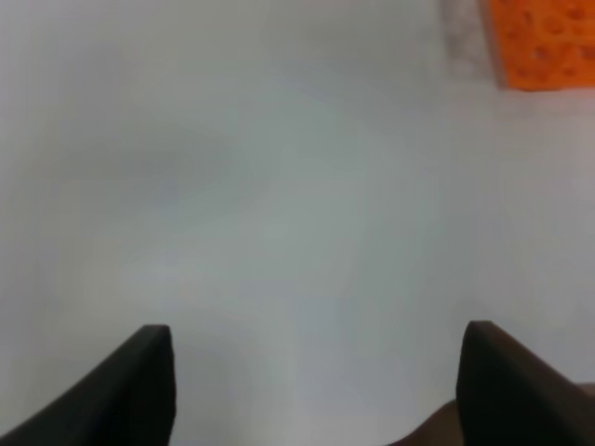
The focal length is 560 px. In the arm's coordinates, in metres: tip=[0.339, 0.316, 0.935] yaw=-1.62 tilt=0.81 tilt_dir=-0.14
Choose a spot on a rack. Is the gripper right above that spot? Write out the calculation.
Rack: pixel (544, 42)
Going straight down, the gripper lands at: (271, 430)
Error right in the picture ≈ 0.178 m
Error up in the picture ≈ 0.245 m
Picture right, in the arm's axes = (cos(yaw), sin(yaw)) = (cos(-1.62), sin(-1.62)) = (-0.049, -0.999)
Picture up, in the arm's axes = (-sin(yaw), cos(yaw)) = (0.999, -0.049)
Move = error right × picture right + error up × picture up = 0.178 × (-0.049, -0.999) + 0.245 × (0.999, -0.049) = (0.236, -0.190) m
Goal = tip + move = (0.339, 0.316) + (0.236, -0.190) = (0.575, 0.126) m
Length of the move = √(0.236² + (-0.190)²) = 0.303 m
Lined up (within 0.02 m)? 0.303 ≥ 0.02, so no
